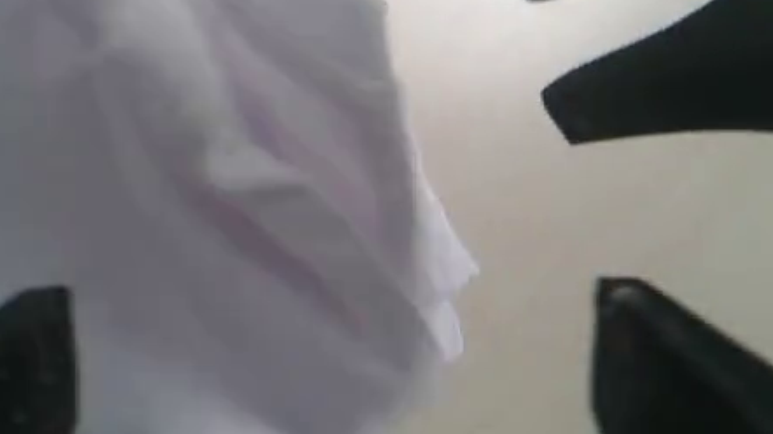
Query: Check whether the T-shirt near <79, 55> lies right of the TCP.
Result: Nope.
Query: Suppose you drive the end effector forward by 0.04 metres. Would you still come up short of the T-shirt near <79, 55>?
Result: Yep.
